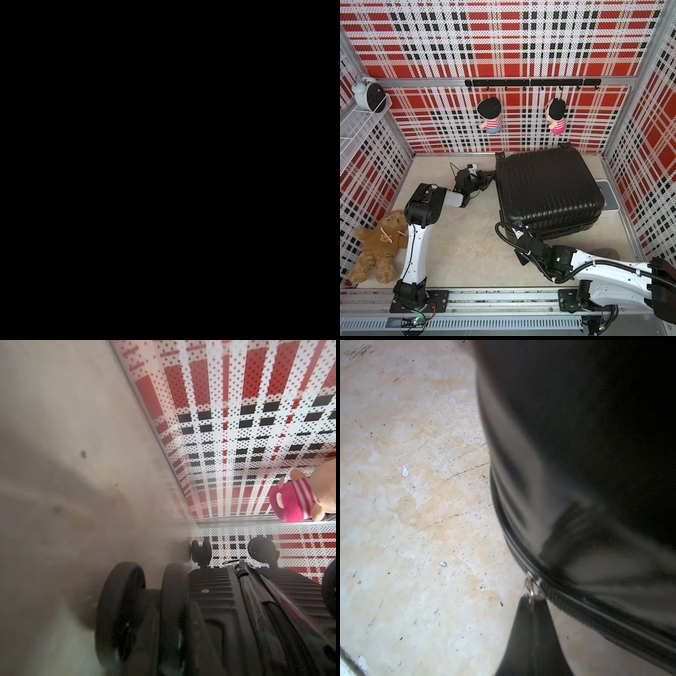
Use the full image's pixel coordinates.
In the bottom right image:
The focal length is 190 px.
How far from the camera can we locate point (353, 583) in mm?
222

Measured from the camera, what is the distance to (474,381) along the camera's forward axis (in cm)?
32.1

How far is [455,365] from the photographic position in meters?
0.338

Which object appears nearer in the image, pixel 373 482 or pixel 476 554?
pixel 476 554

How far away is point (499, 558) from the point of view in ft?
0.709

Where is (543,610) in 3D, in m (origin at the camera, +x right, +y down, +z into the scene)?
(0.016, 0.043, 0.084)

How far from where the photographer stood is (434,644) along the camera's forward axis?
194mm

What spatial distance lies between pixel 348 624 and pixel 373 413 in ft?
0.868

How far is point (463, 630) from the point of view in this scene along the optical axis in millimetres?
195

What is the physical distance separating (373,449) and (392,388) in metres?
0.113

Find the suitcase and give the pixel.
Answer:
[667,426]

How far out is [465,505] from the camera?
242 mm

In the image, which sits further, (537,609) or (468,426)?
(468,426)

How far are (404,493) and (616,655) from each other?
11.45 inches

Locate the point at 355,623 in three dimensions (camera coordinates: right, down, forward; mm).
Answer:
(-151, 108, 208)

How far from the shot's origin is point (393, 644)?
0.198 metres

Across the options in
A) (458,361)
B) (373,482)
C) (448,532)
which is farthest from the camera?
(458,361)

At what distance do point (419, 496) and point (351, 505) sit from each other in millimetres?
82
